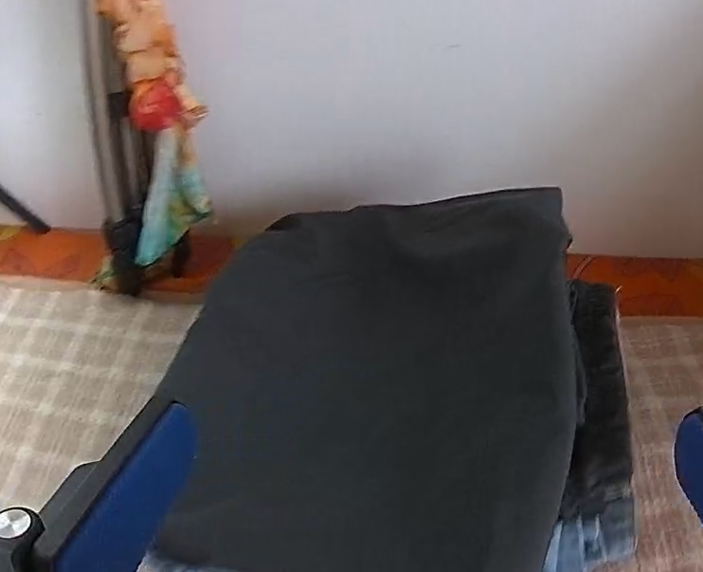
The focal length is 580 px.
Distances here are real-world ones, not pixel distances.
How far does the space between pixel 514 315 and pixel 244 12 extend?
11.46 inches

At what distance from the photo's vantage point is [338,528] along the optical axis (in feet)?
0.81

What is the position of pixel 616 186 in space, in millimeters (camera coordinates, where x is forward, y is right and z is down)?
(454, 224, -82)

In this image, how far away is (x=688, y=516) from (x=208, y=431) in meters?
0.29

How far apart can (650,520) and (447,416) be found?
16.1 centimetres

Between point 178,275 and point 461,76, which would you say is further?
point 178,275

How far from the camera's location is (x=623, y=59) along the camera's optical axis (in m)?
0.38

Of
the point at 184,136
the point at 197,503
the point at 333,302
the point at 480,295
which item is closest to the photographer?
the point at 197,503

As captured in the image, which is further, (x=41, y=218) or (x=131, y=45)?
(x=41, y=218)

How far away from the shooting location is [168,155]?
1.344ft

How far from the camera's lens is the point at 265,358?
0.33 m

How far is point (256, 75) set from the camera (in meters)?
0.43

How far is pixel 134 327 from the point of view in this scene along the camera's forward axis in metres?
0.45

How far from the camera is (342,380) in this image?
0.31 meters

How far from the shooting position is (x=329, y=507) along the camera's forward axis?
0.836 feet

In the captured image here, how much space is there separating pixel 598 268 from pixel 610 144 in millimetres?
118

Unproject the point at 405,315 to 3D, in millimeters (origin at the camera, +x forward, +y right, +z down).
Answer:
(337, 31, 17)

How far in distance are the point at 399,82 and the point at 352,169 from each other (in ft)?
0.28

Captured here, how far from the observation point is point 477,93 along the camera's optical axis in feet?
1.37

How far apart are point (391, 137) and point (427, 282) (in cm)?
15.6

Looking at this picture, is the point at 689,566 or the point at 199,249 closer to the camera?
the point at 689,566

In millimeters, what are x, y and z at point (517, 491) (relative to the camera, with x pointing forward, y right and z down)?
(238, 70, 92)

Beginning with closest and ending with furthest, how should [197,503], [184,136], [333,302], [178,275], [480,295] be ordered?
[197,503] → [480,295] → [333,302] → [184,136] → [178,275]
